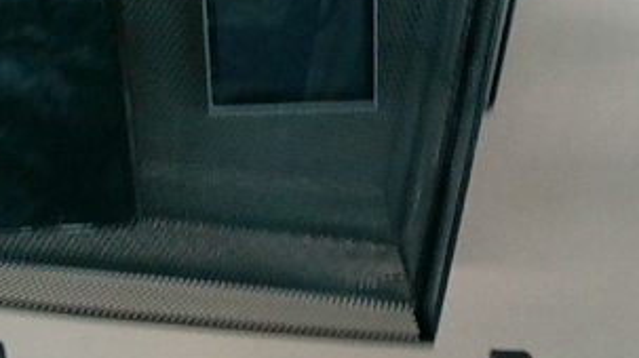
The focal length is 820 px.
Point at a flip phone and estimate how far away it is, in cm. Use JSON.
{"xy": [292, 13], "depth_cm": 34.0}
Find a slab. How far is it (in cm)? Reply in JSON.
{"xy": [32, 45], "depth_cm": 34.3}
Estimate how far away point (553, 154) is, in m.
0.51
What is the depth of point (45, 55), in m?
0.34
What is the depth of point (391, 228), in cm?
47.5
